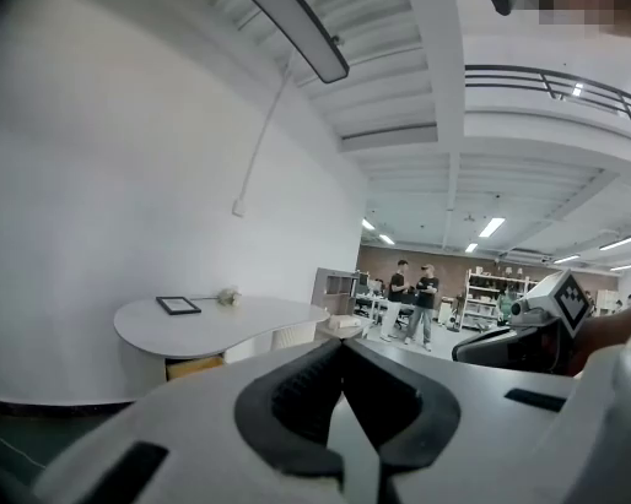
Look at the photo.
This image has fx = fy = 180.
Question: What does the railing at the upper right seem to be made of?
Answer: The railing seems to be made of dark metal.

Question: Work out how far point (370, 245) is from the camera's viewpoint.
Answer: 5.99m.

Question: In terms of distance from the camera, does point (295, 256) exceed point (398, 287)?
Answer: No.

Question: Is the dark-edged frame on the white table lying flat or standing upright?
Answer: The frame is lying flat on the table.

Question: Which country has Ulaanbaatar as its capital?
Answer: Mongolia

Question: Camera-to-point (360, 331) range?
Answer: 2.09m.

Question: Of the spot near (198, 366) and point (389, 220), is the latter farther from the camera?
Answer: Yes.

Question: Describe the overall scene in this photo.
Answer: A wide-angle view shows a bright indoor workspace with white walls, a high white ceiling and strip lights. A dark gripper is in the foreground, with a curved white table holding a framed item and a small flower-like decoration to the left. In the background, two people stand near shelves and work areas.

